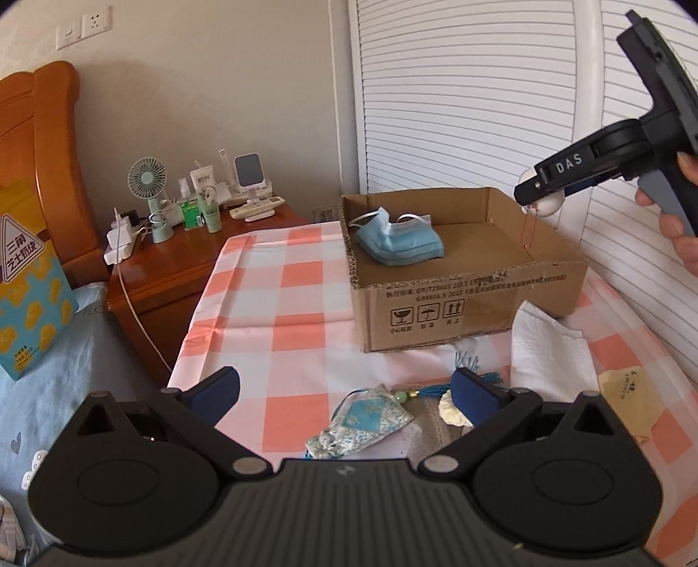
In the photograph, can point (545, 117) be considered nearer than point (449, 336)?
No

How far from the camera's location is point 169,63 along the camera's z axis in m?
0.65

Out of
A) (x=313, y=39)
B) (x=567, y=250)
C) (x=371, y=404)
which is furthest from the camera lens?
(x=313, y=39)

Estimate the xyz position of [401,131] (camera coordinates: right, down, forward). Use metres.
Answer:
(0.157, -0.456, 0.833)

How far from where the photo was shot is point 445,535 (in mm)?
40

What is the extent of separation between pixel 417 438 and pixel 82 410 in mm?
203

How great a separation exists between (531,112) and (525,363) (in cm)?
49.3

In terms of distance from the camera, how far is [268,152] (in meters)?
0.95

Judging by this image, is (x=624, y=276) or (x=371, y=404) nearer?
(x=371, y=404)

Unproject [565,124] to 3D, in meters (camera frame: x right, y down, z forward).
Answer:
(0.386, -0.296, 0.419)

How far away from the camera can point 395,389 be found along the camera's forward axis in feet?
0.90

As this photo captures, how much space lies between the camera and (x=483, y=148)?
0.61 m

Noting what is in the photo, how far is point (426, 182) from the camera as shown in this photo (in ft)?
2.71

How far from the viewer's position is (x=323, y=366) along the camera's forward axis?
303 millimetres

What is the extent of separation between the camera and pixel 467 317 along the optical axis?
0.29 meters

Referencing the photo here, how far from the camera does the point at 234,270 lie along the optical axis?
0.45 metres

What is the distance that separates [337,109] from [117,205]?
763mm

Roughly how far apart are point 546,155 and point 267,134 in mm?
792

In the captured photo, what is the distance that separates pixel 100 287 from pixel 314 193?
0.76 metres

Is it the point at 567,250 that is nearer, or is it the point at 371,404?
the point at 371,404

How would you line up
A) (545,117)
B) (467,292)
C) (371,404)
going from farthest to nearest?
(545,117) > (467,292) > (371,404)

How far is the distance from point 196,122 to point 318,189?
48.5 centimetres

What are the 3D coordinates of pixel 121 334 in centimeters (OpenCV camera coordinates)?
(-48.8, 9.1, 58.6)
